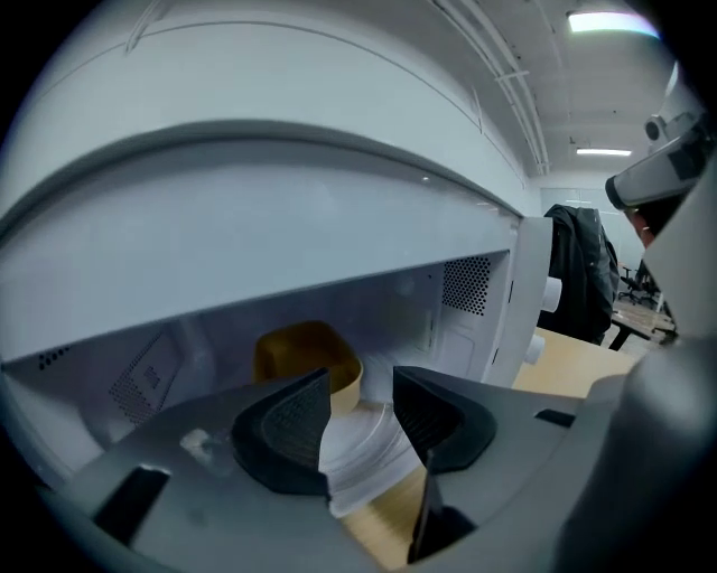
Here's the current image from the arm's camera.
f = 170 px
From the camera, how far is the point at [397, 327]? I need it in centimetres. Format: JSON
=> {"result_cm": 24}
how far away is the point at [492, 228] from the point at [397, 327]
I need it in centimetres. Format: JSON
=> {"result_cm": 18}
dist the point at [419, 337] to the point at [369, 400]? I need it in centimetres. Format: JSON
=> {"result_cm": 10}
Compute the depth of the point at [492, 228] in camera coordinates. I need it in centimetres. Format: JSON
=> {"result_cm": 9}
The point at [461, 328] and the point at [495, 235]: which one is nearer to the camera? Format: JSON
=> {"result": "point at [495, 235]"}
